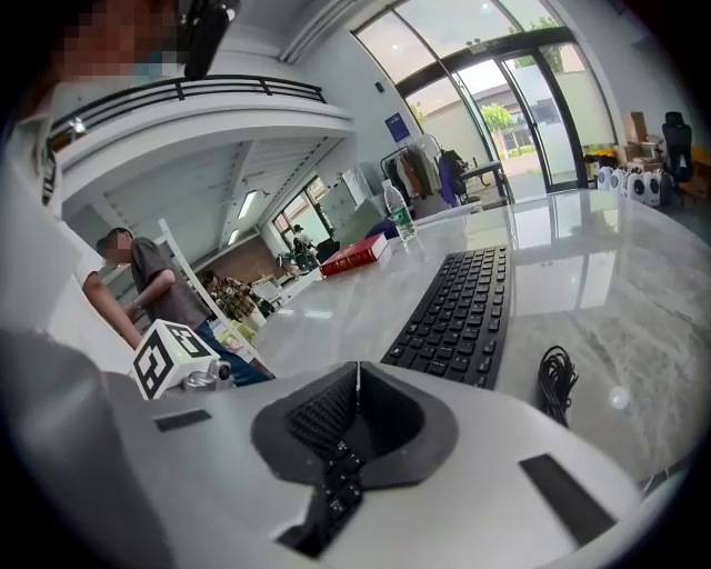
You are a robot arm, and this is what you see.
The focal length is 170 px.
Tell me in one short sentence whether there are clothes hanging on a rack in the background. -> Yes, clothes are hanging on a rack in the background.
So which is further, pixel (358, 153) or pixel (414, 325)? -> pixel (358, 153)
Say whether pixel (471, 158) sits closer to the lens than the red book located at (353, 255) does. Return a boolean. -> false
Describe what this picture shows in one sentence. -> A fisheye view over a black gripper shows a glossy table with a keyboard, a bundled cable, a book and a bottle in a bright room with an upper balcony, glass doors and people in the background.
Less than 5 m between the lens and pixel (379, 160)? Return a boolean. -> true
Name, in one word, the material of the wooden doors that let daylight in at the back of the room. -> Glass
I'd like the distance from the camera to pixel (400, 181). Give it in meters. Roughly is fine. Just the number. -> 2.5
